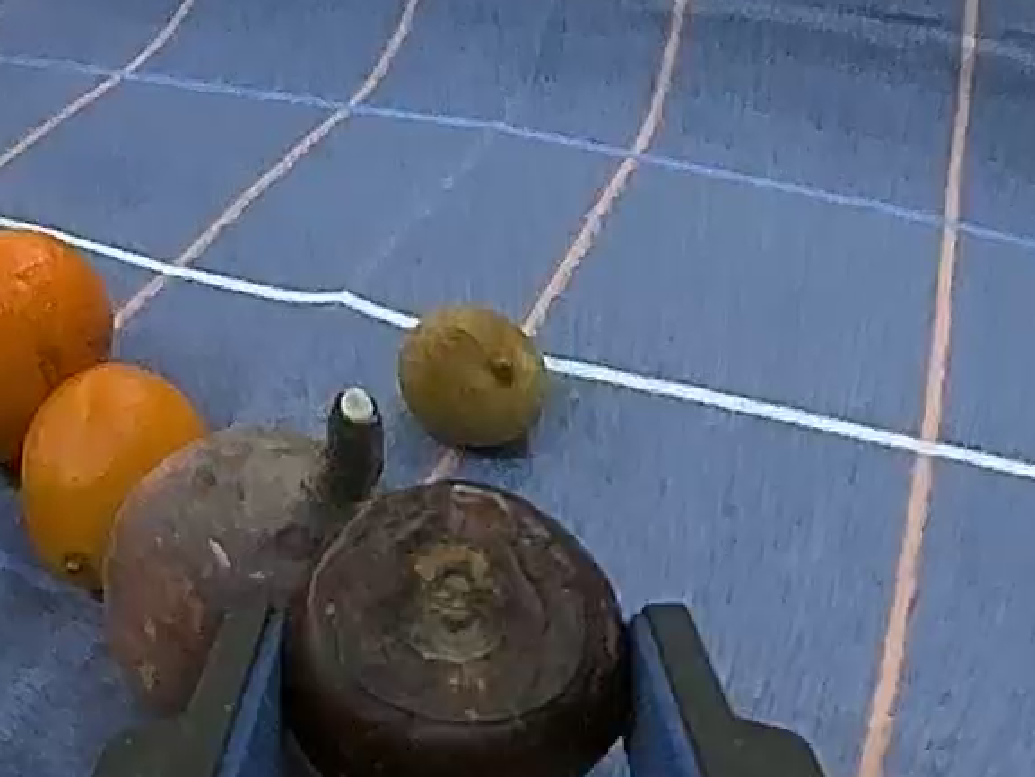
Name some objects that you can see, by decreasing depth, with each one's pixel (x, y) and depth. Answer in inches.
small green fruit: [472, 377]; 8.0 in
orange fruit: [103, 431]; 7.1 in
purple brown round fruit: [232, 519]; 5.6 in

